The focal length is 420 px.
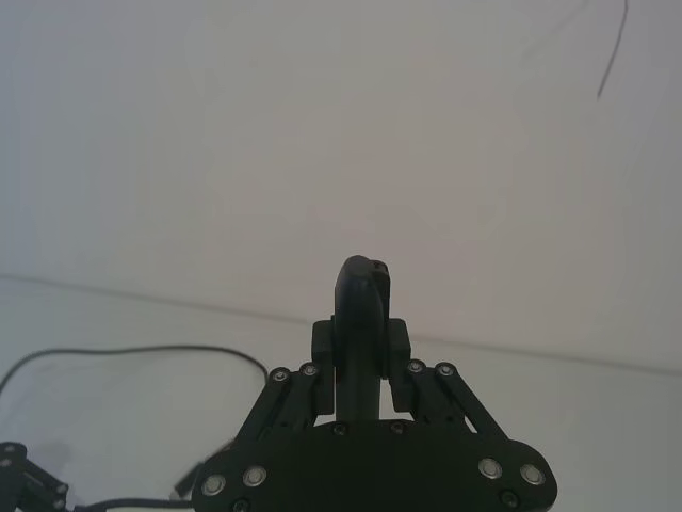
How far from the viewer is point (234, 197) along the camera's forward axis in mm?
569

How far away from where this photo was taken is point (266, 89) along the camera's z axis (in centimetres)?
50.0

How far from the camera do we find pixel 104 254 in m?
0.668

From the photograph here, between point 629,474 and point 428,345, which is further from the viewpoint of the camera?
point 428,345

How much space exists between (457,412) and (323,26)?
0.447 metres

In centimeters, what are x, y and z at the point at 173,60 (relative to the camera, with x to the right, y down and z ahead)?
(-21.1, -24.3, 51.5)

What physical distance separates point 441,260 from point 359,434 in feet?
1.442

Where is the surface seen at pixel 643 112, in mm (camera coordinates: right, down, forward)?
(303, -145, 419)

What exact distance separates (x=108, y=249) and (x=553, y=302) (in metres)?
0.656

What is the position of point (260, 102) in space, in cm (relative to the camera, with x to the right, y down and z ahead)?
(-10.0, -18.6, 50.8)

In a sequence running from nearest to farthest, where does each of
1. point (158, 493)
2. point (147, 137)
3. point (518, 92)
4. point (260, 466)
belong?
1. point (260, 466)
2. point (158, 493)
3. point (518, 92)
4. point (147, 137)

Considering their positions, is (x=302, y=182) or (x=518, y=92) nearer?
(x=518, y=92)

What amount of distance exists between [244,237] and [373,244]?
0.184 m

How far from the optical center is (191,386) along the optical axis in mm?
461

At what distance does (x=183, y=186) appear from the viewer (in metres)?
0.582

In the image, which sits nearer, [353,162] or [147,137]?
[353,162]

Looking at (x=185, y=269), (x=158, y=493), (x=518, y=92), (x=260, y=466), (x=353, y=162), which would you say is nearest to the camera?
(x=260, y=466)

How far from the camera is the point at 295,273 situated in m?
0.593

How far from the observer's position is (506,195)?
48.2 cm

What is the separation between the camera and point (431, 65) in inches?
17.59

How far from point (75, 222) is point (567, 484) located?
0.728 m

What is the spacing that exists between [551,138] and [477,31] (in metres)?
0.136

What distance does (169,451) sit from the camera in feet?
1.229
